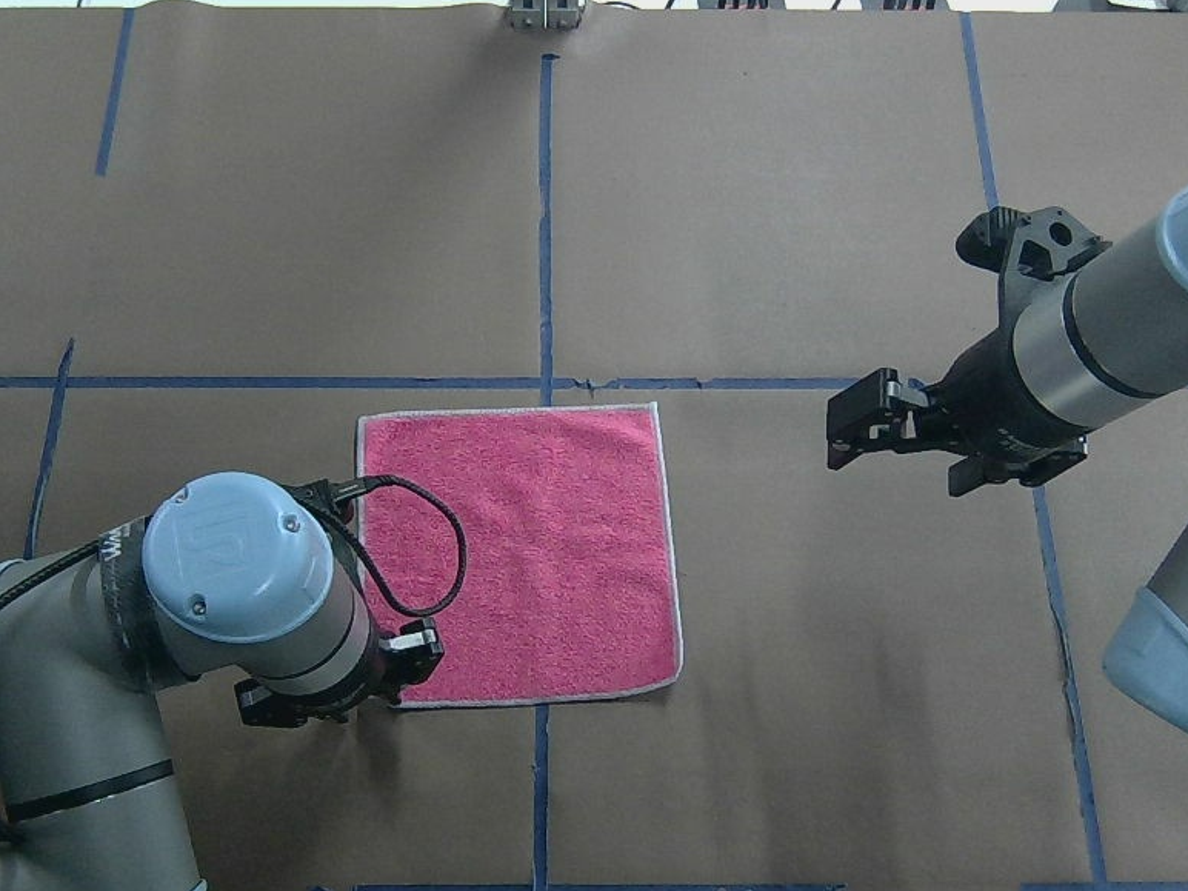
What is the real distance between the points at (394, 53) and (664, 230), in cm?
32.0
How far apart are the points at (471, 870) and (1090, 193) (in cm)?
79.3
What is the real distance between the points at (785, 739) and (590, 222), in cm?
47.5
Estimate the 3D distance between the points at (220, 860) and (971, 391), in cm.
58.8
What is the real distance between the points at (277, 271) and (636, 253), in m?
0.312
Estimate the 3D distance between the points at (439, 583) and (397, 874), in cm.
21.4
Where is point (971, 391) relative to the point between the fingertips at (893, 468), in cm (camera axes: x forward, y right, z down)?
-13.9, 0.1, -3.7
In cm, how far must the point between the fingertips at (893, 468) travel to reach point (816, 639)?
16.0
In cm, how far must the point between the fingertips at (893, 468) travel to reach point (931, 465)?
16.4
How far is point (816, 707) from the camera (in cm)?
80.3
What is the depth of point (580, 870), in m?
0.761
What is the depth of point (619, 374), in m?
0.899
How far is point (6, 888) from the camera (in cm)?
47.9
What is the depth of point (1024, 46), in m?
1.026
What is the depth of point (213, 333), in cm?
91.0
